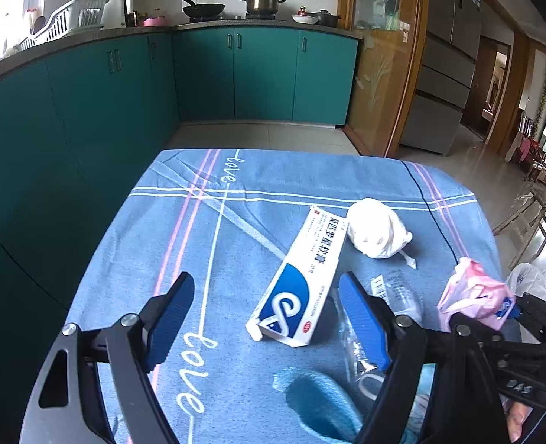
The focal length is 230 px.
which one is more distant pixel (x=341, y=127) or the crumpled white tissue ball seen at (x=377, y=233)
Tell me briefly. Pixel (x=341, y=127) is the more distant one.
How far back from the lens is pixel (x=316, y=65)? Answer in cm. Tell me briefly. Pixel (x=316, y=65) sits about 128.5 centimetres away.
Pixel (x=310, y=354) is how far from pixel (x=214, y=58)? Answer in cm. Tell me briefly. Close to 164.3 centimetres.
